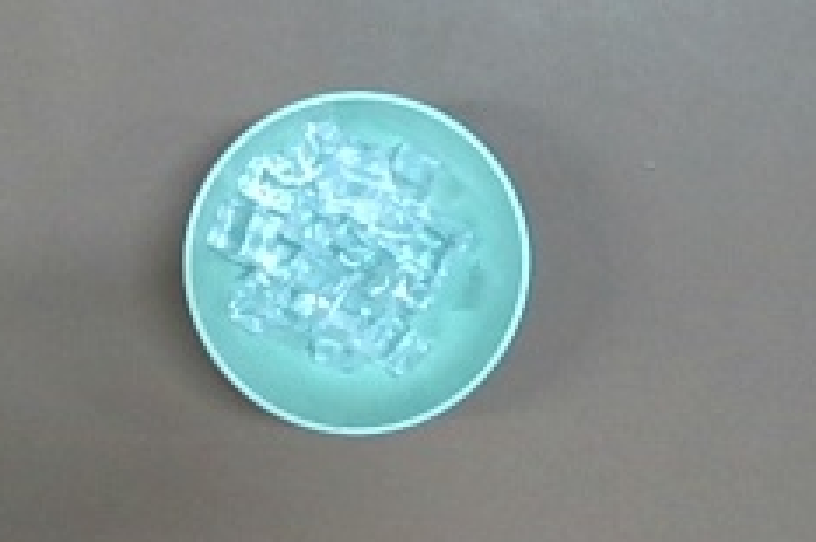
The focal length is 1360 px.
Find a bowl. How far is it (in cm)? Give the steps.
Location: (471, 319)
Opposite edges: (183, 264), (530, 264)
Size in the image = 530 − 183 = 347 px
Physical size ≈ 13.8 cm
Depth = focal length × physical size / size in the image = 1360 × 13.8 / 347 = 54.1 cm
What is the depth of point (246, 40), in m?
0.566
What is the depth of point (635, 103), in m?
0.570
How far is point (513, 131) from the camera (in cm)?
57.2
